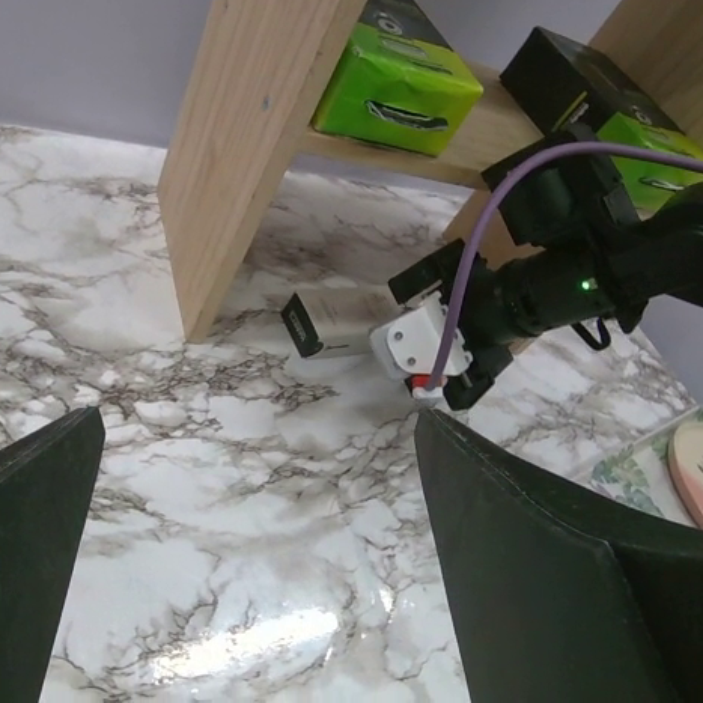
How far ahead of the fingertips, along the approach axis, is the shelf board at (497, 130)? Roughly is fine. Don't use digits. thirty-seven centimetres
The shelf board at (497, 130) sits on which side of the fingers, left or right? right
